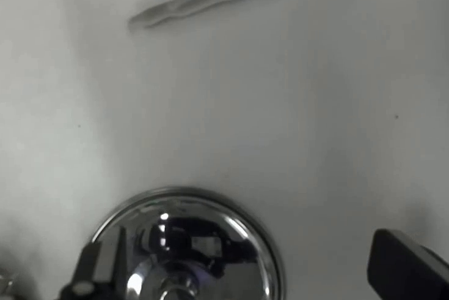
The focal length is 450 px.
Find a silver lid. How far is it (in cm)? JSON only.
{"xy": [206, 270], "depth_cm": 20.1}
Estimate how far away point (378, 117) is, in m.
0.19
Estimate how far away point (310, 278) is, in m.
0.20
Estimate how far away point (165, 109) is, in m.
0.20
